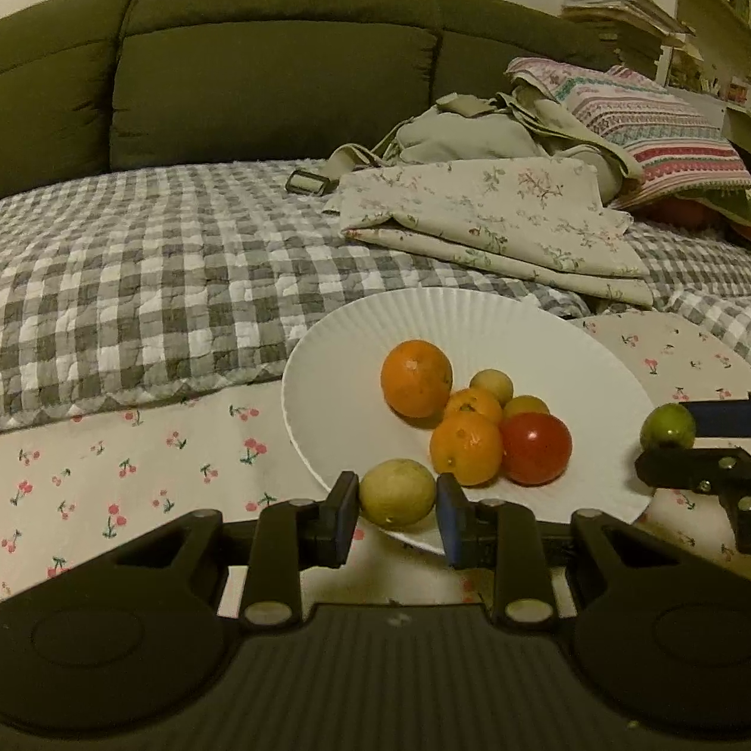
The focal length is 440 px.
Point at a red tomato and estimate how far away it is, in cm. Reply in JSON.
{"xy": [538, 441], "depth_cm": 20.6}
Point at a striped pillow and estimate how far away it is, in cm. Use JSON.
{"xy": [679, 151], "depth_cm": 46.3}
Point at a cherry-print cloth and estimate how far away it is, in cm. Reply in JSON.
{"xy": [47, 479], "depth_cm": 19.1}
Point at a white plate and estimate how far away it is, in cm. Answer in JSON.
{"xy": [339, 420], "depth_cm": 22.2}
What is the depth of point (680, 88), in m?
1.030
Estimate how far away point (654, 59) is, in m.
0.821
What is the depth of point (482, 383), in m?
0.261
